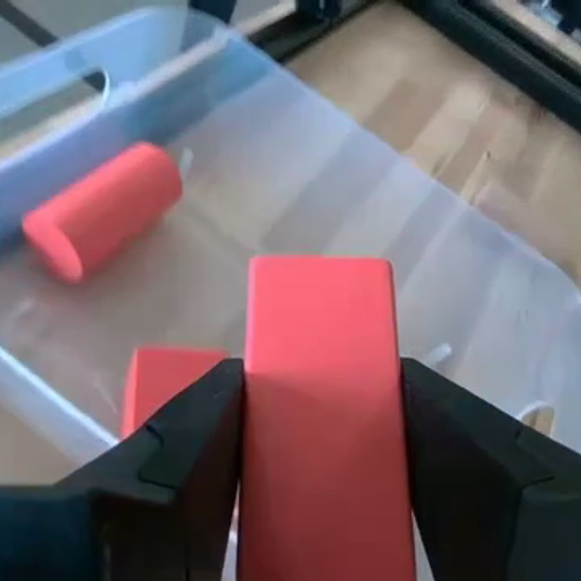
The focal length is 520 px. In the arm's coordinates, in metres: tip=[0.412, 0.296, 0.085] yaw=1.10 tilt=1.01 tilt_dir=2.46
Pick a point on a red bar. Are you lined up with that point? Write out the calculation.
Red bar: pixel (320, 380)
Spot straight below the gripper: (323, 386)
Error right in the image ≈ -0.005 m
Error up in the image ≈ -0.005 m
Image right, in the arm's axes = (cos(yaw), sin(yaw)) = (cos(1.10), sin(1.10)) = (0.454, 0.891)
Image up, in the arm's axes = (-sin(yaw), cos(yaw)) = (-0.891, 0.454)
Move = error right × image right + error up × image up = -0.005 × (0.454, 0.891) + (-0.005) × (-0.891, 0.454) = (0.002, -0.007) m
Target = tip + move = (0.412, 0.296) + (0.002, -0.007) = (0.414, 0.289) m
Length of the move = √(0.002² + (-0.007)²) = 0.007 m
Lined up (within 0.02 m)? 0.007 < 0.02, so yes
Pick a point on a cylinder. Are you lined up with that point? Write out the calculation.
Cylinder: pixel (102, 207)
Spot straight below the gripper: (323, 386)
Error right in the image ≈ -0.059 m
Error up in the image ≈ 0.093 m
Image right, in the arm's axes = (cos(yaw), sin(yaw)) = (cos(1.10), sin(1.10)) = (0.454, 0.891)
Image up, in the arm's axes = (-sin(yaw), cos(yaw)) = (-0.891, 0.454)
Move = error right × image right + error up × image up = -0.059 × (0.454, 0.891) + 0.093 × (-0.891, 0.454) = (-0.110, -0.010) m
Target = tip + move = (0.412, 0.296) + (-0.110, -0.010) = (0.302, 0.286) m
Length of the move = √((-0.110)² + (-0.010)²) = 0.110 m
Lined up (within 0.02 m)? 0.110 ≥ 0.02, so no
